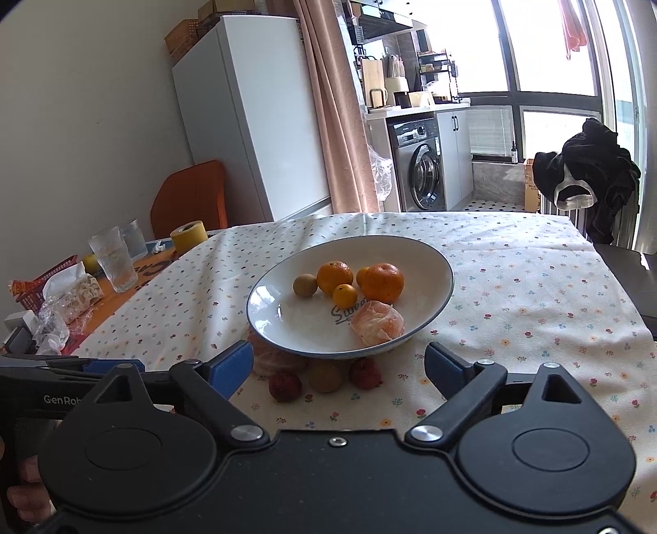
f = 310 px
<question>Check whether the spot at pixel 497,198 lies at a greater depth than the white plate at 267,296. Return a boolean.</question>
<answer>True</answer>
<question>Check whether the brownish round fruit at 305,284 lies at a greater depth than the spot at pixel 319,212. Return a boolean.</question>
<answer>False</answer>
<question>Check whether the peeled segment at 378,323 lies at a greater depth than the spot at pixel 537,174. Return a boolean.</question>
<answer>False</answer>
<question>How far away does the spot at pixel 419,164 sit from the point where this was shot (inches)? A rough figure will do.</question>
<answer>71 in.</answer>
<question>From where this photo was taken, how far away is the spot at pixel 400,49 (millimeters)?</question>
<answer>2311 mm.</answer>
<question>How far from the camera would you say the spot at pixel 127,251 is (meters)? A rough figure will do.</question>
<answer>0.52 m.</answer>
